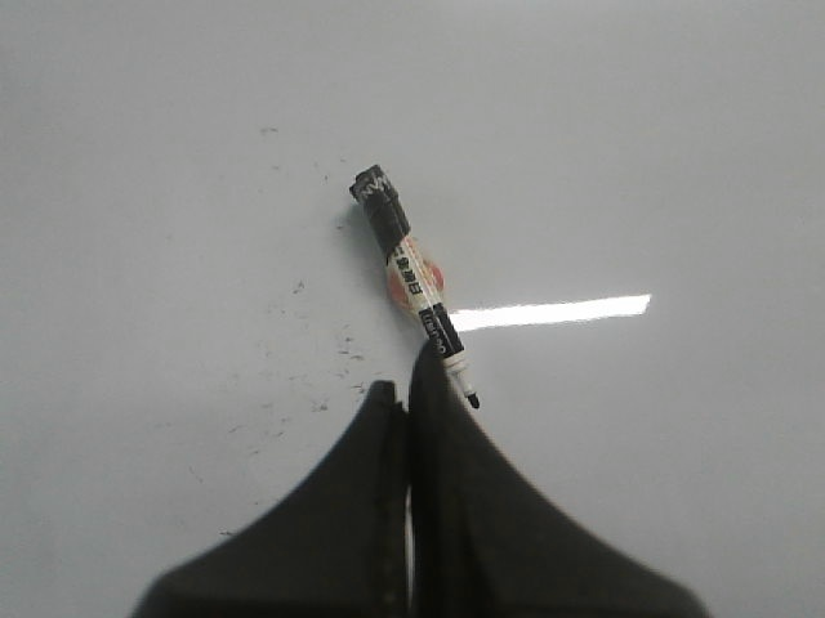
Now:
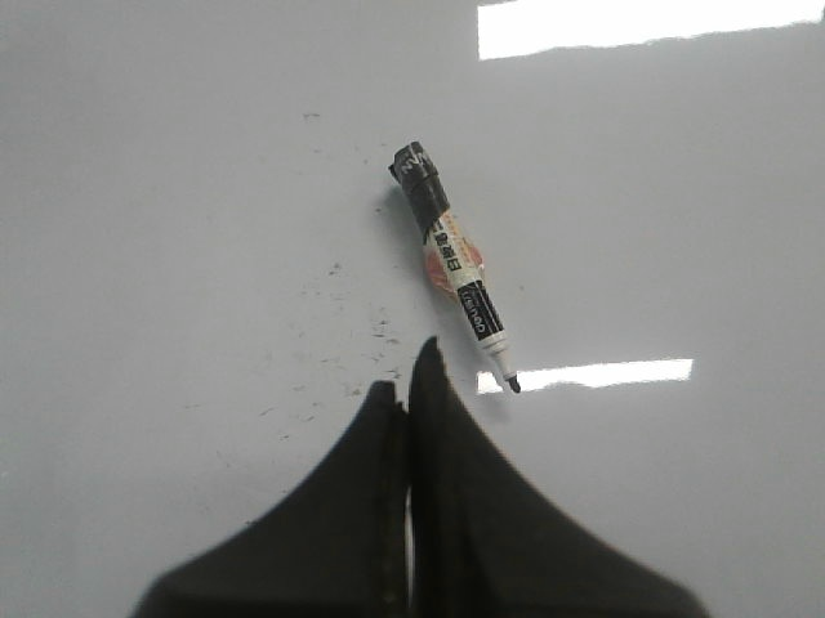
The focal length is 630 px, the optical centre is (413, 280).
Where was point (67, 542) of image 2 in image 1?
[49, 558]
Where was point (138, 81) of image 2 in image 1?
[88, 94]
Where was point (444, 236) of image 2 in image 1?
[405, 260]
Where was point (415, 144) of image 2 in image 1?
[376, 168]
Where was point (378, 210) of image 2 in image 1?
[339, 228]
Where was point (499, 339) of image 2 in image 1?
[459, 359]
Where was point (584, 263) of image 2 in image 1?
[540, 278]
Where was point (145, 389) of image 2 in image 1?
[115, 410]
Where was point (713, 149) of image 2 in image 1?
[664, 165]
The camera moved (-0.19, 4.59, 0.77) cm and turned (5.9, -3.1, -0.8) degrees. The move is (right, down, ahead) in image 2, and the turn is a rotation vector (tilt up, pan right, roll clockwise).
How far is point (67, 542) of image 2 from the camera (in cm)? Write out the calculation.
In image 1: (49, 558)
Lens distortion: small
Without the rotation = (49, 558) rotated by (-5.9, 3.1, 0.8) degrees = (72, 624)
Parallax in y = 624 − 542 = 82 px
Pixels from centre = 624 − 280 = 344 px
Depth = (focal length × move down − pixels from centre × move ahead) / parallax = (630 × 4.59 − 344 × 0.77) / 82 = (2891.7 − 264.88) / 82 = 2626.82 / 82 = 32.0 cm
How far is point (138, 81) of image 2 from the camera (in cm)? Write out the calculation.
In image 1: (88, 94)
Lens distortion: small
Without the rotation = (88, 94) rotated by (-5.9, 3.1, 0.8) degrees = (139, 162)
Parallax in y = 162 − 81 = 81 px
Pixels from centre = 162 − 280 = -118 px
Depth = (focal length × move down − pixels from centre × move ahead) / parallax = (630 × 4.59 − (-118) × 0.77) / 81 = (2891.7 − (-90.86)) / 81 = 2982.56 / 81 = 36.8 cm
